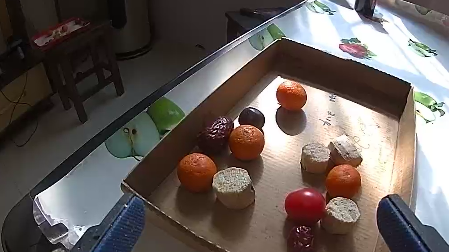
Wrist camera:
(1) Determine the physical width of the beige chunk located at (234, 190). Tell me briefly.
Solution: Close to 0.030 meters.
(2) What's the actual width across the orange fruit located at (196, 168)? Tell me briefly.
Solution: Something like 0.031 meters.
(3) Next, the distance between the red tomato located at (304, 204) and the cardboard tray located at (356, 99). Tell me briefly.
Solution: About 0.198 meters, straight-line.
